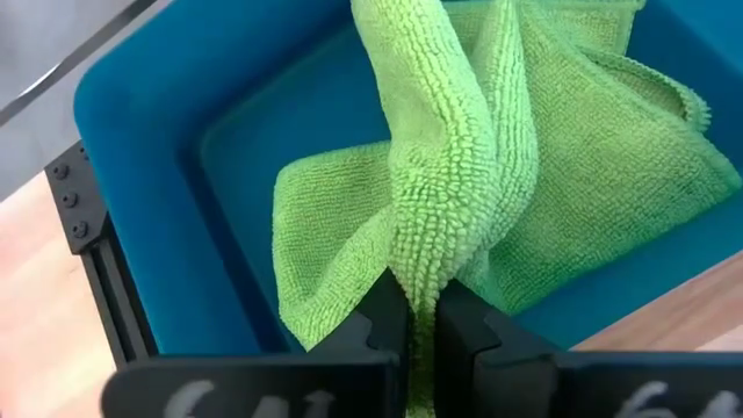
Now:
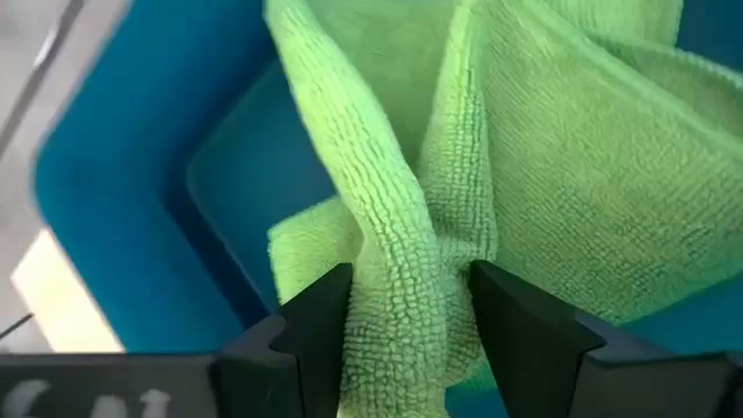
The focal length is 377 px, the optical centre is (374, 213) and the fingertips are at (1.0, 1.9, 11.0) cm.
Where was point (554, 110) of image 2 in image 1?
[544, 90]
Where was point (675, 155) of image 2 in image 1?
[628, 124]
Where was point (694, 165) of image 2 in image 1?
[642, 129]
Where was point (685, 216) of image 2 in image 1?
[635, 165]
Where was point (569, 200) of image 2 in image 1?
[550, 156]
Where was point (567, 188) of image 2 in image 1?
[549, 147]
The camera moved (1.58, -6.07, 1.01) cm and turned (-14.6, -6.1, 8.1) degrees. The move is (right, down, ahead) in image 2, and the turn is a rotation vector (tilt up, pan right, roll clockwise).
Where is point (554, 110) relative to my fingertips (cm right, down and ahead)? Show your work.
Match in image 1: (544, 90)
Lens distortion: small
With the camera's turn undone = (544, 90) rotated by (14.6, 6.1, -8.1) degrees = (593, -73)
Shift in y = -73 − 110 = -183 px
Pixels from centre = -73 − 213 = -286 px
Depth = (focal length × move down − pixels from centre × move ahead) ÷ shift = (377 × (-6.07) − (-286) × 1.01) ÷ (-183) = (-2288.39 − (-288.86)) ÷ (-183) = -1999.53 ÷ (-183) = 10.9 cm
Right of the camera = (x − centre x) × depth ÷ focal length = (554 − 374) × 10.9 ÷ 377 = 5.2 cm
Down from the camera = (y − centre y) × depth ÷ focal length = (110 − 213) × 10.9 ÷ 377 = -3.0 cm
Offset = (right, down, depth) − fingertips = (5.2, -3.0, 10.9) − (1.0, 1.9, 11.0) = (4.2, -4.9, -0.1) cm
Would closing now pinch that exact spot? no
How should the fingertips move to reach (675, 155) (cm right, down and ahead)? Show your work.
Match in image 1: (628, 124)
Lens distortion: small
With the camera's turn undone = (628, 124) rotated by (14.6, 6.1, -8.1) degrees = (701, -48)
Shift in y = -48 − 155 = -203 px
Pixels from centre = -48 − 213 = -261 px
Depth = (focal length × move down − pixels from centre × move ahead) ÷ shift = (377 × (-6.07) − (-261) × 1.01) ÷ (-203) = (-2288.39 − (-263.61)) ÷ (-203) = -2024.78 ÷ (-203) = 10.0 cm
Right of the camera = (x − centre x) × depth ÷ focal length = (675 − 374) × 10.0 ÷ 377 = 8.0 cm
Down from the camera = (y − centre y) × depth ÷ focal length = (155 − 213) × 10.0 ÷ 377 = -1.5 cm
Offset = (right, down, depth) − fingertips = (8.0, -1.5, 10.0) − (1.0, 1.9, 11.0) = (7.0, -3.4, -1.0) cm
Would closing now pinch that exact spot? no
